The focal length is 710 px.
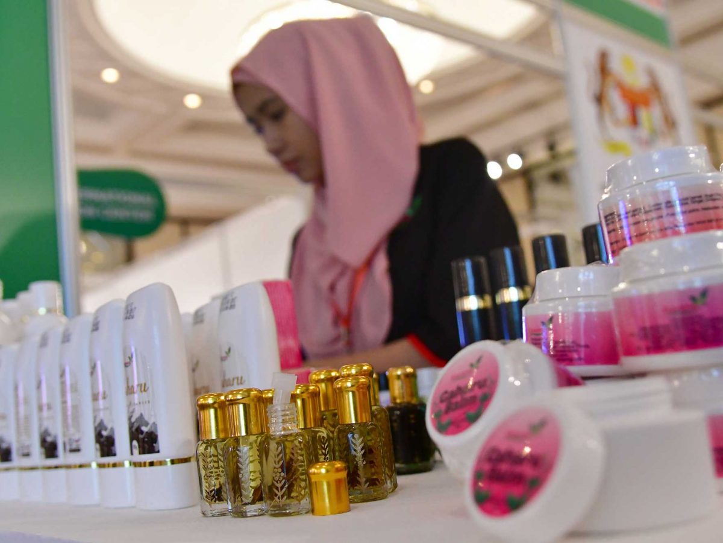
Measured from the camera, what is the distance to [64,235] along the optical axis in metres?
1.01

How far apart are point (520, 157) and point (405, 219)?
2.86 meters

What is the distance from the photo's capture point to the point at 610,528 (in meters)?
0.30

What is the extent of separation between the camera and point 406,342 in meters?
1.02

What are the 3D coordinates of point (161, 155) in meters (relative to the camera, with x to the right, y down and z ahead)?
(-1.09, -0.63, 3.90)

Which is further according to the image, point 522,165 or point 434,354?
point 522,165

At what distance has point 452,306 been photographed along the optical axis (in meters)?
1.02

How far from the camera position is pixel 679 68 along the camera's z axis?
6.66 feet

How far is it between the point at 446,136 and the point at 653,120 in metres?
2.12

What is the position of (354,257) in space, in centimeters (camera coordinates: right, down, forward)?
(-1, -2, 111)

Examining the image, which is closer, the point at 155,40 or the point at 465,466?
the point at 465,466

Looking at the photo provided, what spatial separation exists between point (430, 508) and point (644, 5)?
77.3 inches

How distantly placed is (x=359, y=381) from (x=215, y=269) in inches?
84.6

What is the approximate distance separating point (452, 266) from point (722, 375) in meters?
0.51

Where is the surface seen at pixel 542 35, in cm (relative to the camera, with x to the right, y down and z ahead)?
(45, -58, 175)

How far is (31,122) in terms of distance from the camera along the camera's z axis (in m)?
1.00

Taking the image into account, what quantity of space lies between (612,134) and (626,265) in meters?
1.49

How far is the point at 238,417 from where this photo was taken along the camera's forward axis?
0.47 meters

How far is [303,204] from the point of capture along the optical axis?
2.65m

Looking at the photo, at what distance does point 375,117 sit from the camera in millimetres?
1181

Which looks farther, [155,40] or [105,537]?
[155,40]

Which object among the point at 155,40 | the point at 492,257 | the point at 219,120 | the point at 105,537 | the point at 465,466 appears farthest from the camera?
the point at 219,120

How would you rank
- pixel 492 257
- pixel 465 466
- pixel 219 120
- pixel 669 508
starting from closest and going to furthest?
pixel 669 508 → pixel 465 466 → pixel 492 257 → pixel 219 120
